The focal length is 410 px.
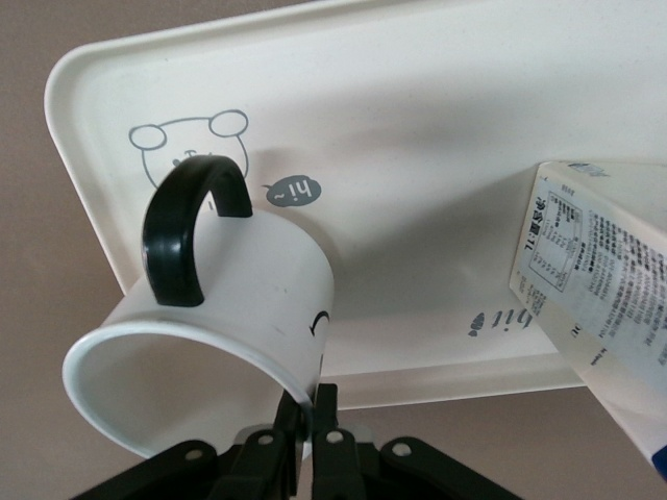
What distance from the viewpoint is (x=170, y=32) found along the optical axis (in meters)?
0.173

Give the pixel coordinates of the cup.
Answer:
[224, 318]

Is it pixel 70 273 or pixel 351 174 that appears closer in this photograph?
pixel 351 174

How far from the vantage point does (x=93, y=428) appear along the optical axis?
0.290 meters

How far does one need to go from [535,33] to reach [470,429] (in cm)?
24.1

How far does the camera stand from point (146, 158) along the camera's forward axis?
0.658 feet

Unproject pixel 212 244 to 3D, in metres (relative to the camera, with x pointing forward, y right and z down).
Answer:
(0.151, -0.047, -0.004)

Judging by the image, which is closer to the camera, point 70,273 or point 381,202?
point 381,202

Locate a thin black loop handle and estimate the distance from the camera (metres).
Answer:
(186, 234), 0.115 metres

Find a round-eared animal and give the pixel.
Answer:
(186,151)

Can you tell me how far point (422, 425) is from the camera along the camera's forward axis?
0.277 m

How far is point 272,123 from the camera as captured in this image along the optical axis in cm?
19.1

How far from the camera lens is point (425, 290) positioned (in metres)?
0.230

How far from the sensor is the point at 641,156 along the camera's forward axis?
0.630 ft

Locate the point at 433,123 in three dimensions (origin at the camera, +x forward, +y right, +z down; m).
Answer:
(0.189, 0.045, -0.062)

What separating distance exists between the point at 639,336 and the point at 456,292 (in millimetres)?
97

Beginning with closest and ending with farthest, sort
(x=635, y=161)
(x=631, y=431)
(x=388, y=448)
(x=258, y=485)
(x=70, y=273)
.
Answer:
(x=258, y=485) → (x=388, y=448) → (x=631, y=431) → (x=635, y=161) → (x=70, y=273)

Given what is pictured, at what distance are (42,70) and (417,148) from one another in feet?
0.588

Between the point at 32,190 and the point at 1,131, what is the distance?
0.099 ft

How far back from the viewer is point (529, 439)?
0.280m
